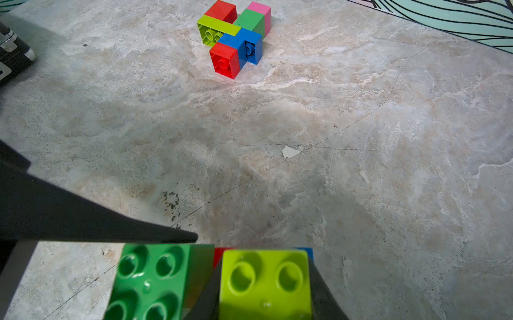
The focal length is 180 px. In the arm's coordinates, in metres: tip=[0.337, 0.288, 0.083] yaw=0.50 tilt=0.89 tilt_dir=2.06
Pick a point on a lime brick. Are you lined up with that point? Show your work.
Lime brick: at (265, 277)
Spot straight below the gripper: (262, 260)
Gap right in the image: about 0.001 m
Gap up in the image: about -0.003 m
Image right, in the arm's axes = (cos(yaw), sin(yaw)) = (cos(0.50), sin(0.50)) = (0.878, 0.479)
Image up, in the arm's axes = (-sin(yaw), cos(yaw)) = (-0.479, 0.878)
Move = gap right * image right + gap up * image up = 0.001 * (0.878, 0.479) + (-0.003) * (-0.479, 0.878) = (0.002, -0.002) m
New position = tip + move = (0.337, 0.288) + (0.002, -0.002) = (0.339, 0.286) m
Distance to move = sqrt(0.002^2 + (-0.002)^2) = 0.003 m
Lined up (within 0.02 m)? 0.003 < 0.02, so yes
